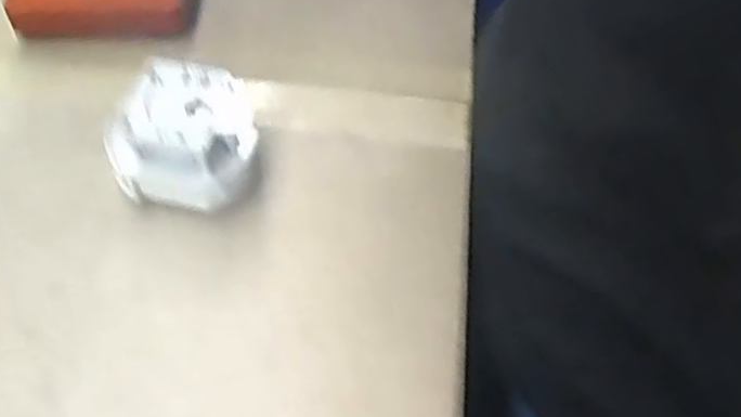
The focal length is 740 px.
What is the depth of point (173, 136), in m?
0.33
